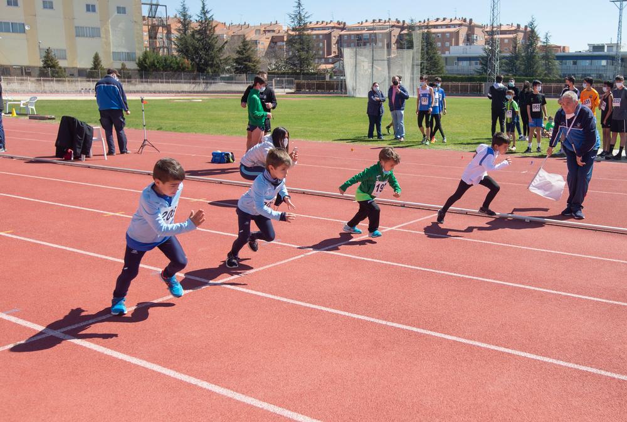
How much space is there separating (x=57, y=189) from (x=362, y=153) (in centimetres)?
914

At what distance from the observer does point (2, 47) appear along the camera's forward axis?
240ft

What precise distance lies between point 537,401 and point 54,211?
28.1 ft

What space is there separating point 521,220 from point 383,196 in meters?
2.76

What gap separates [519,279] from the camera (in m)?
6.98

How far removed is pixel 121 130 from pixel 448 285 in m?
13.3

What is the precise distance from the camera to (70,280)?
6.78 meters

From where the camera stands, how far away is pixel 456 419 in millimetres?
4000

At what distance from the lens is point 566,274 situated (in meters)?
7.20

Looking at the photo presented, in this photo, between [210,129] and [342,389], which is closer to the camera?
[342,389]

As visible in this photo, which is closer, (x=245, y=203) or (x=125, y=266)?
(x=125, y=266)

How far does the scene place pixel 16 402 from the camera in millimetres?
4172

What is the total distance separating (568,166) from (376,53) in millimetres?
47502

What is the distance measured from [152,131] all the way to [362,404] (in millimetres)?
22709

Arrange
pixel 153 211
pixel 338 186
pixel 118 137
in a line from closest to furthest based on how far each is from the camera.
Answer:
pixel 153 211
pixel 338 186
pixel 118 137

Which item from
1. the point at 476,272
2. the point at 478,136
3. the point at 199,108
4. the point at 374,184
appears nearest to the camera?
the point at 476,272

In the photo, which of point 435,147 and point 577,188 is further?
point 435,147

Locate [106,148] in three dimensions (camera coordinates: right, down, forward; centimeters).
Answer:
(-648, -196, 1894)

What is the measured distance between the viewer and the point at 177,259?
5777mm

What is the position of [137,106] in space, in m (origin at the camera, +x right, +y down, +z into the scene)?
(-12.45, -7.39, 42.75)

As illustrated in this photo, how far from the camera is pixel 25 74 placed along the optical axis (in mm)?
69750

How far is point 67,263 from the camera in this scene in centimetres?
741

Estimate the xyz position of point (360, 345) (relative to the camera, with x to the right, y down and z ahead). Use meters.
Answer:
(0.40, 1.14, 5.15)
